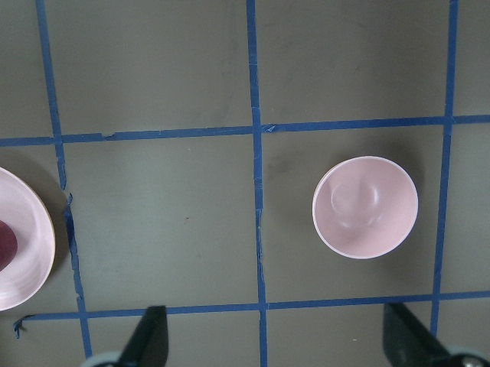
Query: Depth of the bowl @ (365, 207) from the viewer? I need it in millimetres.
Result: 451
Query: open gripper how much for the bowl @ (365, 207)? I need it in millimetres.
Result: 117
